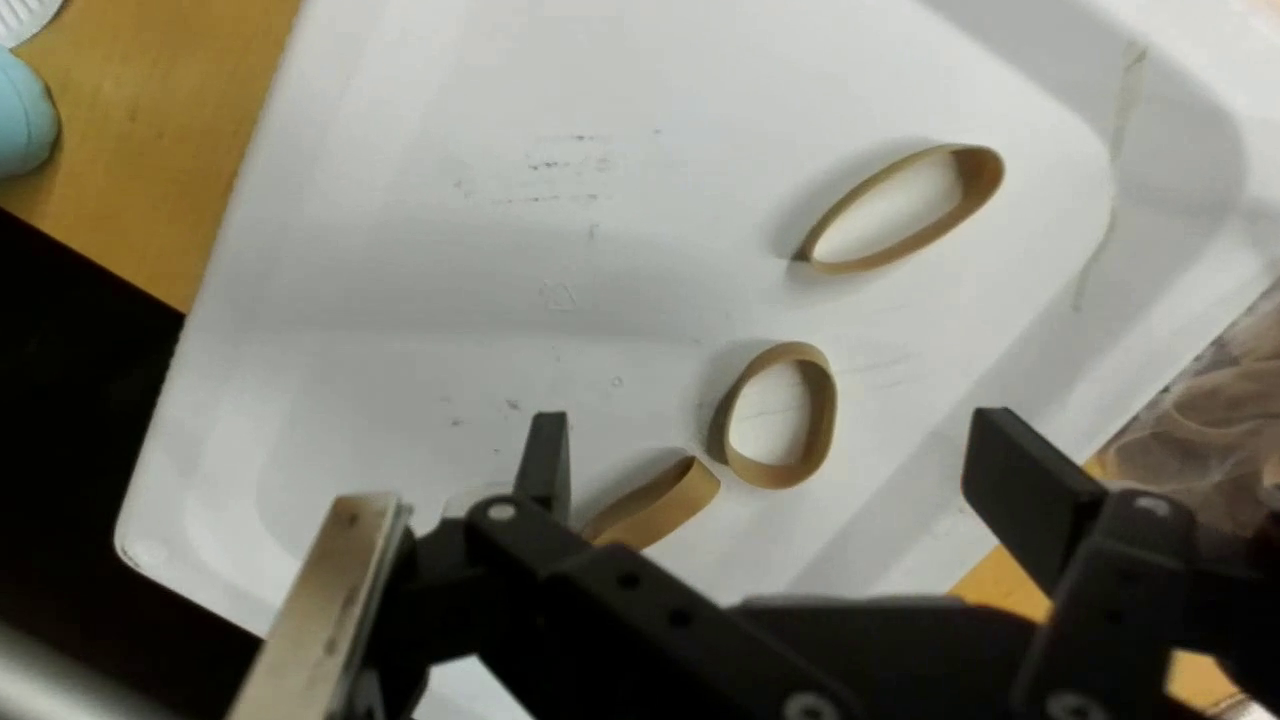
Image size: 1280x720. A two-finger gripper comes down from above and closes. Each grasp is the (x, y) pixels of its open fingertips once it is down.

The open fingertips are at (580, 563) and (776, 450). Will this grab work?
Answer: No

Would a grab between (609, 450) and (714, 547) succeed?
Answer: Yes

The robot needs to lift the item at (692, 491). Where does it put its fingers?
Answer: [[631, 460], [695, 536]]

